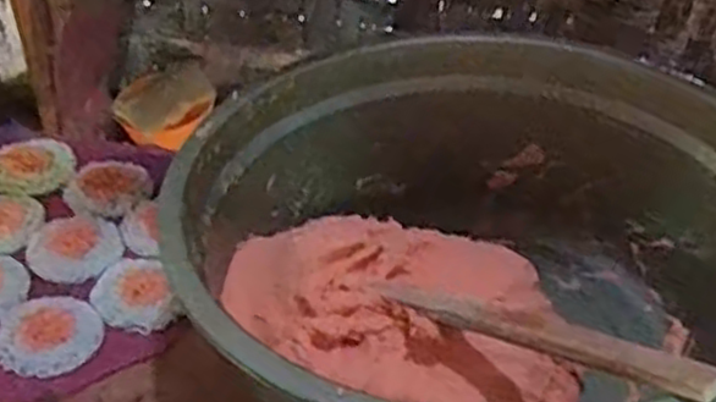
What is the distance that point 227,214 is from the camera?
2.190ft

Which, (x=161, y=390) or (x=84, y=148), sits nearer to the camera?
(x=161, y=390)

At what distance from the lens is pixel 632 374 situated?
441 millimetres

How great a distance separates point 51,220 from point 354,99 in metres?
0.294

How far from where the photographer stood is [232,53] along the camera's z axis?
1025 mm

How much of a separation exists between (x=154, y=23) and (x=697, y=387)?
761mm

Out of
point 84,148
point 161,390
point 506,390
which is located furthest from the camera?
point 84,148

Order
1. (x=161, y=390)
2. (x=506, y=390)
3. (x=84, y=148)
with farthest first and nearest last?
(x=84, y=148)
(x=161, y=390)
(x=506, y=390)

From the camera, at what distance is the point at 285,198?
0.717m

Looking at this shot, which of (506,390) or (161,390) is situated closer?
(506,390)

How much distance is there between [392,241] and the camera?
681 millimetres

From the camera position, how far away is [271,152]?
0.688 meters

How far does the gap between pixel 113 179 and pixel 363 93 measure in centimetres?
26.9

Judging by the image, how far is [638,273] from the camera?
74.4cm

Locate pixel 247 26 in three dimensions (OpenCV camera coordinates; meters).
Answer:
(-0.126, -0.197, 1.009)

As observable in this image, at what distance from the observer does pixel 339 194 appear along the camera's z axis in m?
0.768

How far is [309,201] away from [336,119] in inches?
2.84

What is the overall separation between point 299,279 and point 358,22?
462 mm

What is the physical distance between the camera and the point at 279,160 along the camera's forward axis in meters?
0.698

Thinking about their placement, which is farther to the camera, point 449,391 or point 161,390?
point 161,390

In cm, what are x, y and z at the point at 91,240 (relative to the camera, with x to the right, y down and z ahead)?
(-23.3, 3.4, 76.1)

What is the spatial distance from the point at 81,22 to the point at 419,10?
0.369 metres

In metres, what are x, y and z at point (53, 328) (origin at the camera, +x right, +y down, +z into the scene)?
(-0.242, 0.101, 0.685)
